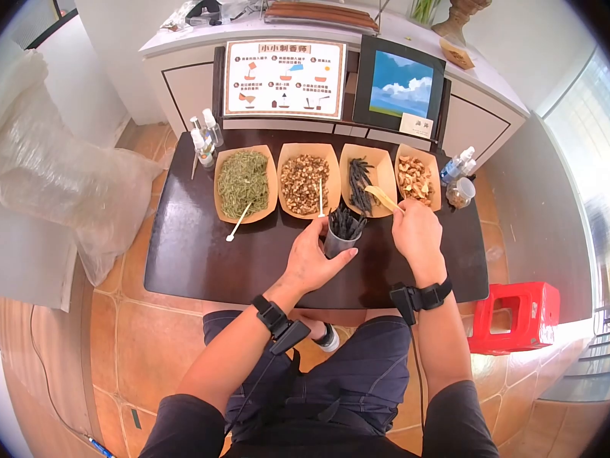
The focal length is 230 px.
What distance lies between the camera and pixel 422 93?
482 millimetres

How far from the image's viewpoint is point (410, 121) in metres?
0.526

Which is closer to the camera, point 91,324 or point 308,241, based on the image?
point 308,241

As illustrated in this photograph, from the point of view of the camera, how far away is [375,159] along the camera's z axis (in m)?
0.501

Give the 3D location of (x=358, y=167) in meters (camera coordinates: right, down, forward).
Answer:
(0.118, -0.137, 0.494)

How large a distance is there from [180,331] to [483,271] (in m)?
1.129

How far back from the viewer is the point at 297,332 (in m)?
0.338

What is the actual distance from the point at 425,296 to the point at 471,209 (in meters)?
0.363

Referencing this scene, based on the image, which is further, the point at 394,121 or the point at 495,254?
the point at 495,254

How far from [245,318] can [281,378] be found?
19.3 centimetres

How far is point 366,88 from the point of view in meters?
0.488

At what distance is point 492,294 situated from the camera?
0.785 meters

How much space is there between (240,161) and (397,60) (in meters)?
0.465

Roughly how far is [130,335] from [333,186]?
1.135 metres

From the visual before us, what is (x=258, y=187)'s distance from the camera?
0.443 m

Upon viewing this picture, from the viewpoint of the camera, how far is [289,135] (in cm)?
126.5

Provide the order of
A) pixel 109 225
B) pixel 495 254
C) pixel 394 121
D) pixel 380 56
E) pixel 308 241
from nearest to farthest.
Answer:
pixel 308 241 < pixel 380 56 < pixel 394 121 < pixel 109 225 < pixel 495 254

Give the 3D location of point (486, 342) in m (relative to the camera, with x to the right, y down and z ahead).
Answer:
(0.821, 0.490, 0.713)

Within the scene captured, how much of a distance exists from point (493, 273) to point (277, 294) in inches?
51.82

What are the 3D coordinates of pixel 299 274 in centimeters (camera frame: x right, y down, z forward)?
(-0.9, 7.1, 36.3)

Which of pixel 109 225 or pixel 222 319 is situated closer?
pixel 222 319

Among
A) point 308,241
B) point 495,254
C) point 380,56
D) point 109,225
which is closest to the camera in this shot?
point 308,241

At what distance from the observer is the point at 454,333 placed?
0.271 metres
